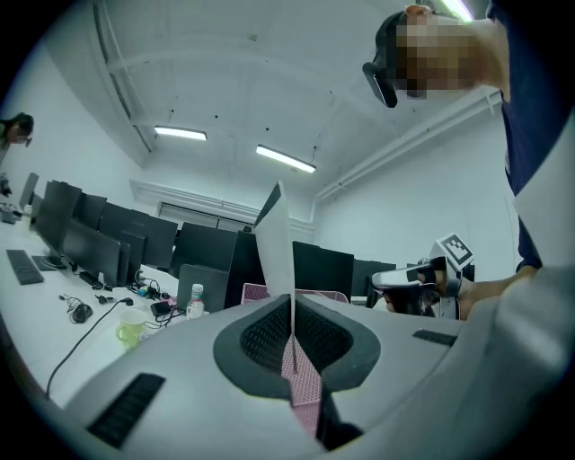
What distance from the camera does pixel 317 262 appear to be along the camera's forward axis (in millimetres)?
528

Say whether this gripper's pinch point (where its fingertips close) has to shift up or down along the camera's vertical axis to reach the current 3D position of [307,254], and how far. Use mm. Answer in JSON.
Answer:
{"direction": "down", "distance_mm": 43}

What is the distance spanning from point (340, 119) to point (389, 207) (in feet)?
5.678

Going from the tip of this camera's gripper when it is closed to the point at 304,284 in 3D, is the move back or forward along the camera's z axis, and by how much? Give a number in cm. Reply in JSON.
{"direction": "forward", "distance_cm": 38.1}

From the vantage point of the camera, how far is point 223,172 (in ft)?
10.153

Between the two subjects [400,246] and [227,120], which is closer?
[400,246]

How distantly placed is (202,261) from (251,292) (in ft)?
1.788

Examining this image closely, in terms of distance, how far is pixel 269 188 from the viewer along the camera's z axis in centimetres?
348.4

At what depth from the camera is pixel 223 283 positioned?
0.540m

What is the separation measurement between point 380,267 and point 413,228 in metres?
1.182

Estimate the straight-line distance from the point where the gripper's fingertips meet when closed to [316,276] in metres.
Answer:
0.438

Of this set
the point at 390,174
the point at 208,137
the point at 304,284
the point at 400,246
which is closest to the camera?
the point at 304,284

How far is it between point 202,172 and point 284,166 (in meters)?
2.073

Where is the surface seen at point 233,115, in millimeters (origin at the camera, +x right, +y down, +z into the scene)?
(-1025, -2134, 1968)

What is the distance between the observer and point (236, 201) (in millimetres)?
3055

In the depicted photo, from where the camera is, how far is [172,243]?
0.744 metres

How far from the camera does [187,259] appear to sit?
0.729 m

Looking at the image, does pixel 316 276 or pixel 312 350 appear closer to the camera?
pixel 312 350

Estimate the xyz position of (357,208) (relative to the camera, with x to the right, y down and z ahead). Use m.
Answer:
(1.474, -0.456, 2.708)

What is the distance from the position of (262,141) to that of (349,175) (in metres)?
1.945

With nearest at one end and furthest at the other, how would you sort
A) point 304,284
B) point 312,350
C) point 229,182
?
point 312,350 → point 304,284 → point 229,182

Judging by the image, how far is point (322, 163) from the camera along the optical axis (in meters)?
2.970

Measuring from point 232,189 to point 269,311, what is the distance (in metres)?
3.544

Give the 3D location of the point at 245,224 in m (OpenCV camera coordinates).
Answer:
(-1.151, -0.160, 3.557)

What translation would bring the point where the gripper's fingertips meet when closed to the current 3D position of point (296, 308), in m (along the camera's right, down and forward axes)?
(-0.001, 0.007, -0.015)

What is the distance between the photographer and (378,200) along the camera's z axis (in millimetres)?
2234

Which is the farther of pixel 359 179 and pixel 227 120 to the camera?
pixel 359 179
